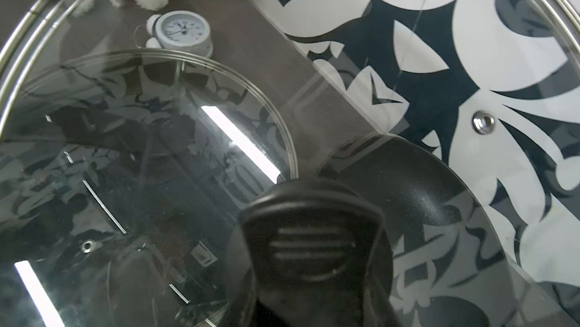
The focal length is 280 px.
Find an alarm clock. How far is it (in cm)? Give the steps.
Position in the image: (179, 30)
Endpoints: (146, 25), (210, 36)
Span in the image = sqrt((210 - 146)**2 + (36 - 25)**2) = 65 px
Actual span ~ 10.8 cm
Distance = focal length * actual span / span in the image = 280 * 10.8 / 65 = 46.5 cm
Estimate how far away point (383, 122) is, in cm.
58.3
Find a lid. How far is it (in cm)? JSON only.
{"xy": [304, 69], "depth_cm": 57.8}
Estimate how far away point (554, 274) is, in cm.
49.6
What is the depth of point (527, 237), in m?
0.497
